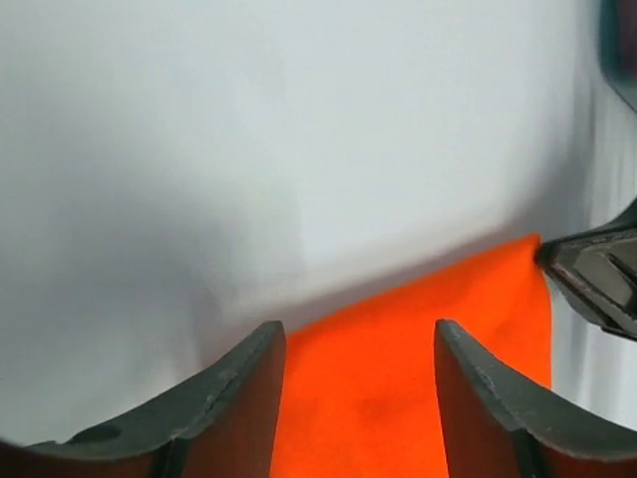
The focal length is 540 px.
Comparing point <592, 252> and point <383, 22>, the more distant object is point <592, 252>.
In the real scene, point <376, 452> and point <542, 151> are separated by 20.9 centimetres, point to point.
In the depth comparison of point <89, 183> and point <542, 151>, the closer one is point <89, 183>.
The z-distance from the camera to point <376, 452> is 19.7 centimetres.
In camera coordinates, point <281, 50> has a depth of 15.6 centimetres.
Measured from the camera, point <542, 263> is 27.8 centimetres away.
